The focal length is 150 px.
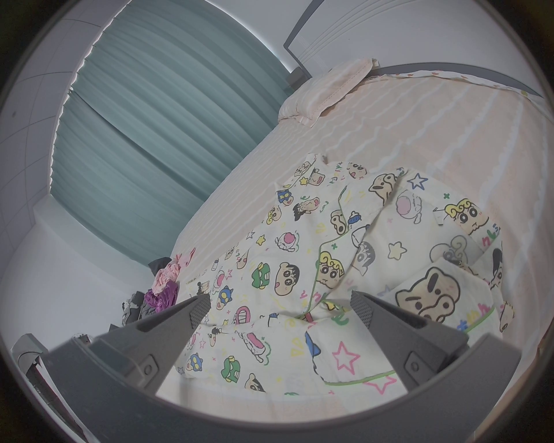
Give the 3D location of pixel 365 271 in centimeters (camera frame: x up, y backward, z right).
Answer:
(-5.4, -14.4, 9.6)

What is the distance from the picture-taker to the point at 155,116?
0.99m

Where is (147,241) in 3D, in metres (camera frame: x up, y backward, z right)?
(-0.282, -1.706, -1.844)

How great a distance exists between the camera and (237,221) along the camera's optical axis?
1.594 ft

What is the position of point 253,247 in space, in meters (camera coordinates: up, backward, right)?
(-0.055, -0.319, -0.050)

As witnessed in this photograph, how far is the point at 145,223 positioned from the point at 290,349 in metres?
2.24

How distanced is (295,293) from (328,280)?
0.167 feet

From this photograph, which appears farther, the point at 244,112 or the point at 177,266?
the point at 244,112

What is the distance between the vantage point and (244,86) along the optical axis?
41.86 inches

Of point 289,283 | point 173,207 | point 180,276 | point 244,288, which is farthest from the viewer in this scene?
point 173,207

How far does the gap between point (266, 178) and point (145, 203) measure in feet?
5.87

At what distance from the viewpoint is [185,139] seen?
47.25 inches

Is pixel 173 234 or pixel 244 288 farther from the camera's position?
pixel 173 234

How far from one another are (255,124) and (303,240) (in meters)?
1.45

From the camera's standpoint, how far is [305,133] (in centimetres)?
50.4

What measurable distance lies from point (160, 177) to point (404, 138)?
1.90m

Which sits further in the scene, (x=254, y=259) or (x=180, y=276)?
(x=180, y=276)

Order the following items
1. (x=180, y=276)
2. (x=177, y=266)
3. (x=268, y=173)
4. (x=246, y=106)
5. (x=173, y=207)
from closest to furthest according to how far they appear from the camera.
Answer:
1. (x=268, y=173)
2. (x=180, y=276)
3. (x=177, y=266)
4. (x=246, y=106)
5. (x=173, y=207)

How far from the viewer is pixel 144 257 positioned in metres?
1.84

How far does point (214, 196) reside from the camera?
110.4 cm

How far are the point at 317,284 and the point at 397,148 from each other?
25.1 cm

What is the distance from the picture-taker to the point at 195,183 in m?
1.47

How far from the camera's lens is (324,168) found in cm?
28.3
